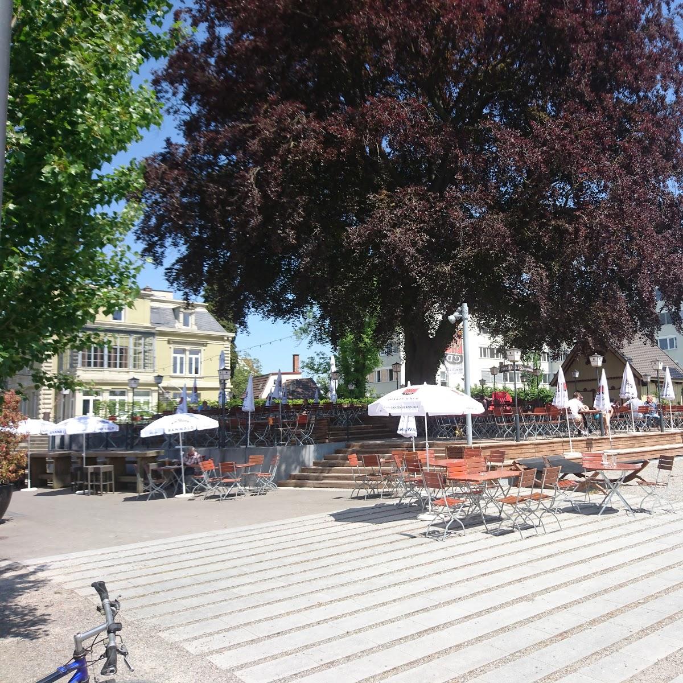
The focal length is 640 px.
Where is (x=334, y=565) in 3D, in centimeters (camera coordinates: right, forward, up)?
(-8, 770, -268)

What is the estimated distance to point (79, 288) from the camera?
5.52 m

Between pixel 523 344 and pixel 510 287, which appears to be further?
pixel 523 344

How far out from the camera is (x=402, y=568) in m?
7.46

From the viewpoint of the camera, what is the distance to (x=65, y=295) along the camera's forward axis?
17.7ft

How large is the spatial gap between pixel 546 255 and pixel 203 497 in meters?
10.7

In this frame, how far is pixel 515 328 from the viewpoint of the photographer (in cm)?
2105

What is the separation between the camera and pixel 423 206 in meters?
16.2

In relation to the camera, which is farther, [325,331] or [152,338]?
[152,338]

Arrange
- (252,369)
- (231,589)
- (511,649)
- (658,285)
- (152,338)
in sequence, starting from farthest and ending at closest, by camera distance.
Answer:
(252,369) → (152,338) → (658,285) → (231,589) → (511,649)

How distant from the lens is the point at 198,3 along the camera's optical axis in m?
19.0

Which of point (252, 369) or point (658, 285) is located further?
point (252, 369)

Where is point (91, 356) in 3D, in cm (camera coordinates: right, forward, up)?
(-1803, 4638, -109)

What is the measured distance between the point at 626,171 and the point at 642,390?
28.1 metres

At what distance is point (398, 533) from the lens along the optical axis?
9.56 metres

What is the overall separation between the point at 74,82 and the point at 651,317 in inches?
691

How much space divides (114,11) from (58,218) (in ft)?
6.17

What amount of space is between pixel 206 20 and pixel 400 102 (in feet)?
21.9

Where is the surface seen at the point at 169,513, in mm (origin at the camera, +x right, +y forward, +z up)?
(-3419, 12820, -3431)

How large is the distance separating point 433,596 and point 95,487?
45.6 feet

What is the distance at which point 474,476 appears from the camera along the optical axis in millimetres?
9992

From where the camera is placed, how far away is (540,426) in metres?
20.5

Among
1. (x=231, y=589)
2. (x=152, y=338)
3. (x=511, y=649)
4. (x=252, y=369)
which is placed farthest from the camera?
(x=252, y=369)
